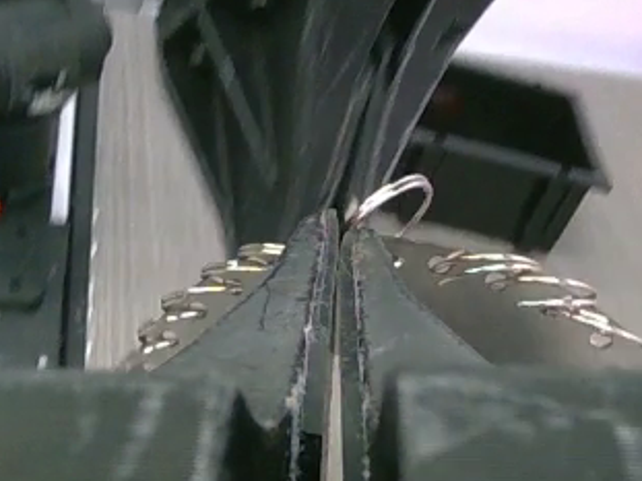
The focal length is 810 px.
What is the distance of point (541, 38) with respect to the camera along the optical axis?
2.835ft

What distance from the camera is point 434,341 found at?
0.091 metres

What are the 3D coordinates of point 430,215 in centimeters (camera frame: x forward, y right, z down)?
(57.0, 7.7, -1.8)

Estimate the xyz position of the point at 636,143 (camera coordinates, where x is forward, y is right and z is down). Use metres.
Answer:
(0.733, 0.293, -0.090)

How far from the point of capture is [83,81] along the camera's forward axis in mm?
430

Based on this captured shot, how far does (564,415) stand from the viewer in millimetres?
34

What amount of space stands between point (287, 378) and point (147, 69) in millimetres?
575

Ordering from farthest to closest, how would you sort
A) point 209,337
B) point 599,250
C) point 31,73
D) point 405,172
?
point 599,250 → point 405,172 → point 31,73 → point 209,337

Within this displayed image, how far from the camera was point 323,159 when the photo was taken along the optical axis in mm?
182

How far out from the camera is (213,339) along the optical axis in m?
0.092

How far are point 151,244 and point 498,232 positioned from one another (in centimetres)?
24.1

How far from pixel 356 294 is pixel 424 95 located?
96mm

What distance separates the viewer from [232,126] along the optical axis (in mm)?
201

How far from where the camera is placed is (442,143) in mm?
515

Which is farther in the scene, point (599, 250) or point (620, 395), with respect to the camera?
point (599, 250)

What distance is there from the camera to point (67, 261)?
1.549 feet

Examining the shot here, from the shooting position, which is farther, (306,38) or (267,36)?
(267,36)

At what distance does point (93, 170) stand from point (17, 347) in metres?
0.145

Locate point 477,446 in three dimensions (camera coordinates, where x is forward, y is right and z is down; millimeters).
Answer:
(34, 6, 8)

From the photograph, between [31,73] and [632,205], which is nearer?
[31,73]

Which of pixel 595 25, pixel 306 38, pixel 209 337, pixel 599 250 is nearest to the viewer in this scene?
pixel 209 337

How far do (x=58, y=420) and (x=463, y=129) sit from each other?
0.620 m

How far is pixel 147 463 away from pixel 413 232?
1.754ft
